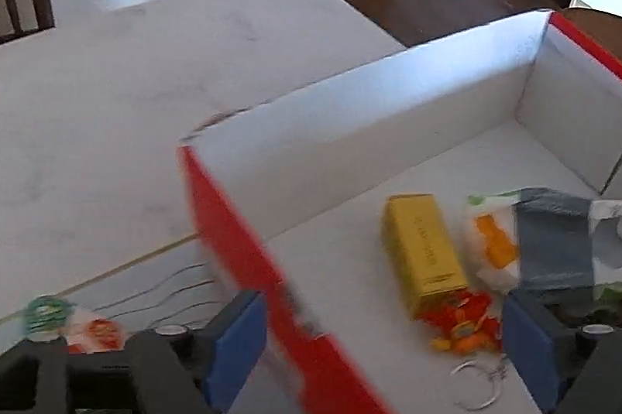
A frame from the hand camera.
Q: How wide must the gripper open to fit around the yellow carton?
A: About 3.7cm
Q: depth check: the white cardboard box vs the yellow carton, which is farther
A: The white cardboard box
